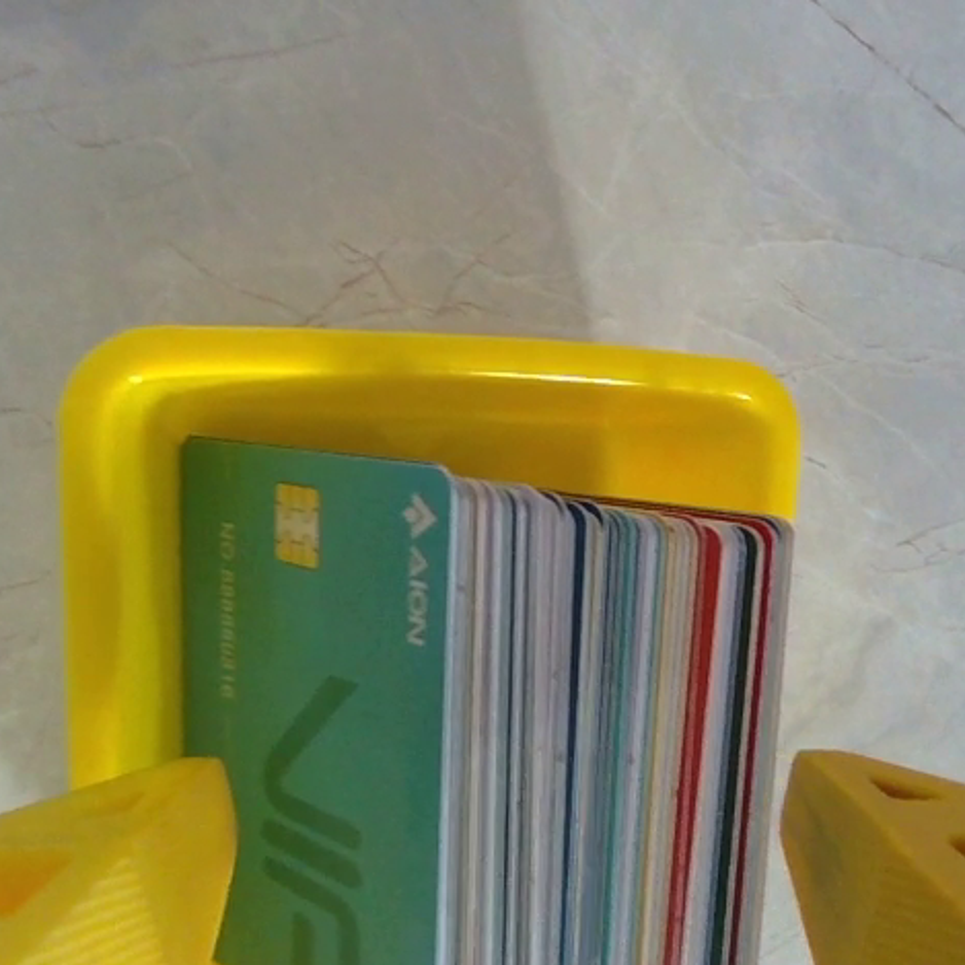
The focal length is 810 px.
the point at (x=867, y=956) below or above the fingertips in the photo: below
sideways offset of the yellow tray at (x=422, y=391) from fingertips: left 14 mm
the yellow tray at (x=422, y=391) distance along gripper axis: 61 mm
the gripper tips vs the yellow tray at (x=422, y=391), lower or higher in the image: lower
